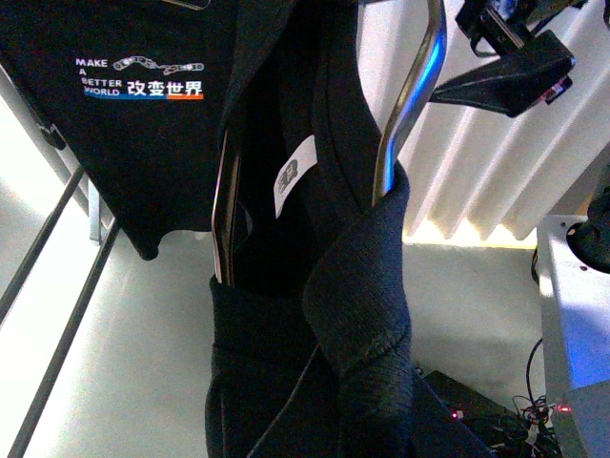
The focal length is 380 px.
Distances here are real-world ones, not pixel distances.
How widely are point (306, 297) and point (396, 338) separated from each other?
0.018 meters

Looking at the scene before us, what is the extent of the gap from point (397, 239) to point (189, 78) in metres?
0.792

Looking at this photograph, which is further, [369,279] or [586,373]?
[586,373]

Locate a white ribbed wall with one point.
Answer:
(496, 181)

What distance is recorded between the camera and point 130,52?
72.1cm

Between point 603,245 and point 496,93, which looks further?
point 603,245

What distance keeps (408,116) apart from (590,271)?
0.507 metres

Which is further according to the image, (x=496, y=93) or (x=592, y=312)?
(x=592, y=312)

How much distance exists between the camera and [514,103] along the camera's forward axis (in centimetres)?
26.1

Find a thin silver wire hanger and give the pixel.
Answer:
(406,106)

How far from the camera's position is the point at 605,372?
0.386 meters

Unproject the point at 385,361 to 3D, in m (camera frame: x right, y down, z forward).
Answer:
(0.014, 0.022, 0.067)

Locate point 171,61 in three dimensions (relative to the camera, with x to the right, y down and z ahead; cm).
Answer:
(-25.8, -33.5, 73.1)

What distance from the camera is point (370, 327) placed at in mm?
66

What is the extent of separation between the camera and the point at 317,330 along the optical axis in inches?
2.81

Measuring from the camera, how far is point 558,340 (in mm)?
422

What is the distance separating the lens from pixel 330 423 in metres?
0.059

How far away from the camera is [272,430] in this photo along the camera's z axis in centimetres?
5.8

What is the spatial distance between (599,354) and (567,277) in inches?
3.72
